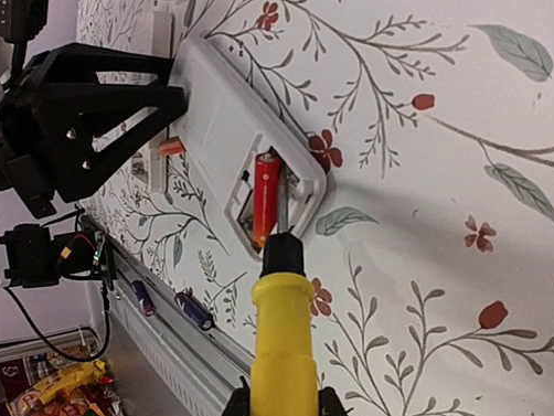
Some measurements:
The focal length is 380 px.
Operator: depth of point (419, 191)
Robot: About 4.6 in from the camera.
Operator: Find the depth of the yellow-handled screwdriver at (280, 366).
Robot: Close to 3.3 in.
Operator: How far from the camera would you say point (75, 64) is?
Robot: Roughly 7.8 in from the viewpoint.
